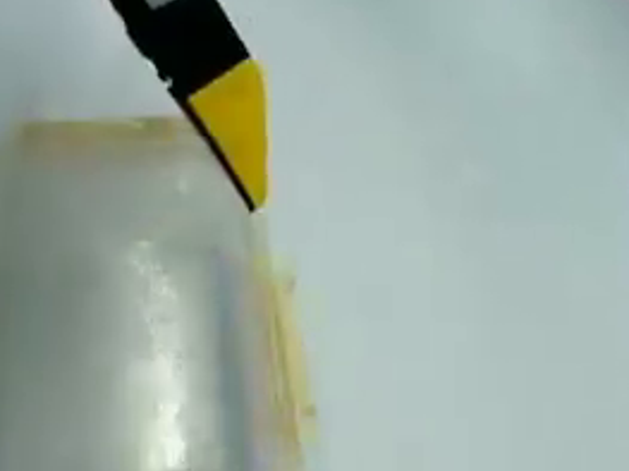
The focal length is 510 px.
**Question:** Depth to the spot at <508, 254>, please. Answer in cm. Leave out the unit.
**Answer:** 29.9

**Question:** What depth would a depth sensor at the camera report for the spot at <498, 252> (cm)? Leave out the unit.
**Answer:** 29.7

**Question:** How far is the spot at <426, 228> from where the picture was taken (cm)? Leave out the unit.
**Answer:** 28.7

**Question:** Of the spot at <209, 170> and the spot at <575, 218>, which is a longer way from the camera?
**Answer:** spot at <575, 218>

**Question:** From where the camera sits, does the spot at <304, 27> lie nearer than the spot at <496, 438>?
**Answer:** Nope

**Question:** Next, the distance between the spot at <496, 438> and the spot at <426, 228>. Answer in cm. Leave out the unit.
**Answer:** 12.0

